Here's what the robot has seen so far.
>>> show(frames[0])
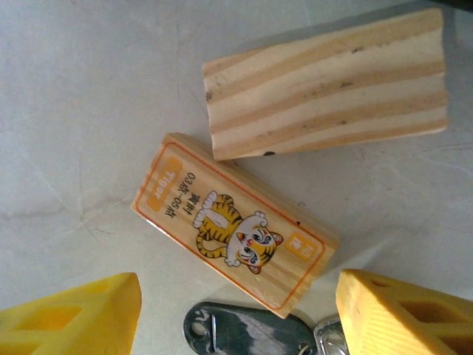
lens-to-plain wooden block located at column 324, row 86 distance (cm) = 7.4
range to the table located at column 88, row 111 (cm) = 11.1
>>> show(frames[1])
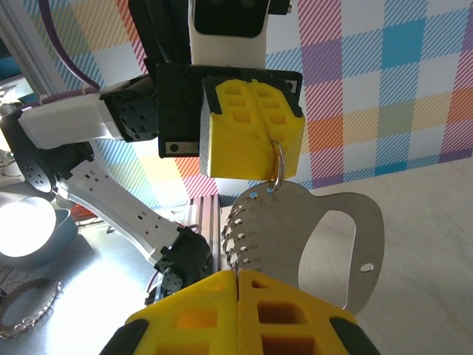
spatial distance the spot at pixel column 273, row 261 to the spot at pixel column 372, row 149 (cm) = 72.4
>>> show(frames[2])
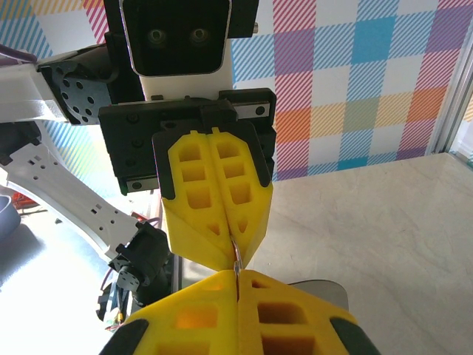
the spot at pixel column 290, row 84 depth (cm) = 65.2
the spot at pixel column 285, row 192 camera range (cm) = 70.6
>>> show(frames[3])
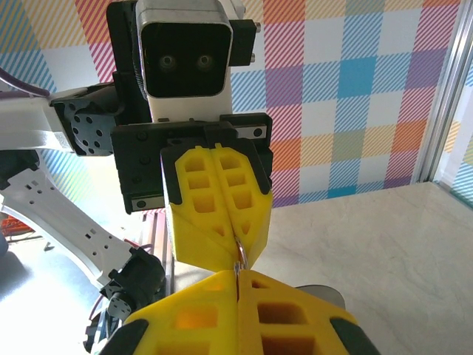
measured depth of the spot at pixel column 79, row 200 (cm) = 72.6
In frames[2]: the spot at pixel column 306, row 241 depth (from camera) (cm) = 58.2
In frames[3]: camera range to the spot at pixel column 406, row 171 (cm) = 84.3
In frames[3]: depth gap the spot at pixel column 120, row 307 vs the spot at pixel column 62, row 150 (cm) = 13.4
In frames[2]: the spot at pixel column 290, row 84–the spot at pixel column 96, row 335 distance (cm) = 61.6
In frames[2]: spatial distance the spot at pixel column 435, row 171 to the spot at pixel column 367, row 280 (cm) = 39.0
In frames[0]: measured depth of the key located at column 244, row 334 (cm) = 10.2
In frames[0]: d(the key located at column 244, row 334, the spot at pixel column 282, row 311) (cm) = 2.6
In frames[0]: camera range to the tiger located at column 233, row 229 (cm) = 8.5
